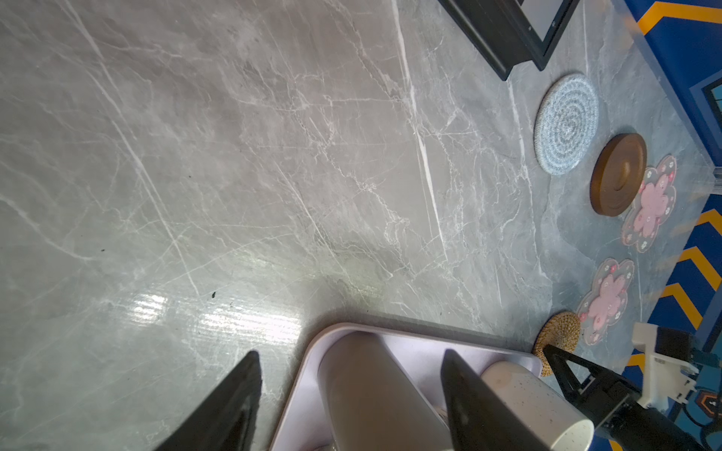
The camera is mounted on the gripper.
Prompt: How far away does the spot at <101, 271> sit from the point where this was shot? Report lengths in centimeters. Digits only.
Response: 17

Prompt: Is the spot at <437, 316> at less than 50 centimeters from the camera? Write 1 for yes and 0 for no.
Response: 1

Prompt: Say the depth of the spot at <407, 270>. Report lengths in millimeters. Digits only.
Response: 261

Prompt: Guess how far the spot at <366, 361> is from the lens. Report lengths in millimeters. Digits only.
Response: 221

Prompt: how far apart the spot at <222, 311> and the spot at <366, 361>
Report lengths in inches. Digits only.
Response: 5

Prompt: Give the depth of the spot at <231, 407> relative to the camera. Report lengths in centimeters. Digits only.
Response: 7

